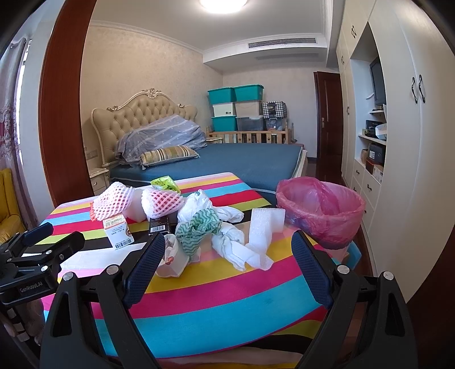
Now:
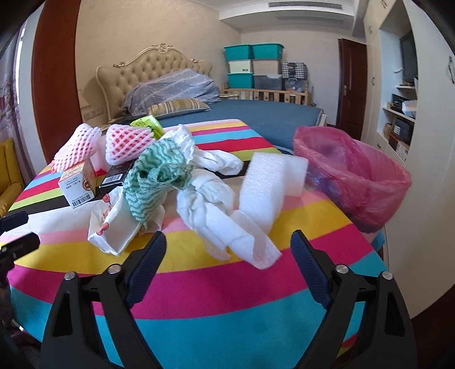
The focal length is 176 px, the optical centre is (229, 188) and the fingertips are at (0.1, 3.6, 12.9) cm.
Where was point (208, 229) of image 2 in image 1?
[233, 254]
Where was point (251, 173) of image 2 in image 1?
[252, 223]
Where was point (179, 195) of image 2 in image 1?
[213, 238]
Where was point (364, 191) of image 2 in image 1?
[325, 223]
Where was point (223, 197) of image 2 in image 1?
[239, 237]
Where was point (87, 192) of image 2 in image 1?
[128, 238]
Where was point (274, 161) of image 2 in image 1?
[265, 213]
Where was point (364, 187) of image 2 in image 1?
[324, 220]
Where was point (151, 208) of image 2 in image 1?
[198, 247]
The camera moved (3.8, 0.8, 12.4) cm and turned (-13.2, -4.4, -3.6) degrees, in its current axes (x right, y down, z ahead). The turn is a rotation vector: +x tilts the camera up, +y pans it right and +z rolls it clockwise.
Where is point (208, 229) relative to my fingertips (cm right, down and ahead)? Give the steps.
In image 1: (233, 254)
Lens distortion: small
Without the rotation = (233, 254) rotated by (13.2, 4.4, 3.6) degrees = (243, 211)
Disparity in x = 243 - 208 = 35 px
Pixels from centre = 243 - 229 = 14 px
Depth = (focal length · move right - pixels from centre · move ahead) / disparity = (176 · 3.8 - 14 · 12.4) / 35 = (668.8 - 173.6) / 35 = 495.2 / 35 = 14.1 cm
Right of the camera ≈ -1.8 cm
Down from the camera ≈ 3.4 cm
From the fingertips = (right, down, depth) - fingertips = (-1.8, 3.4, 14.1) - (0.1, 3.6, 12.9) = (-1.9, -0.2, 1.2) cm
Would the fingertips close on that exact spot? maybe
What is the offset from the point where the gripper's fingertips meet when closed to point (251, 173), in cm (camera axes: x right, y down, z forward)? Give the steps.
In image 1: (252, 223)
Lens distortion: too large to triangulate
Depth ≈ 16.1 cm
Right of the camera = (x - centre x) · depth / focal length = (251 - 229) · 16.1 / 176 = 2.0 cm
Down from the camera = (y - centre y) · depth / focal length = (173 - 188) · 16.1 / 176 = -1.4 cm
From the fingertips = (right, down, depth) - fingertips = (2.0, -1.4, 16.1) - (0.1, 3.6, 12.9) = (1.9, -5.0, 3.2) cm
Would the fingertips close on that exact spot? no
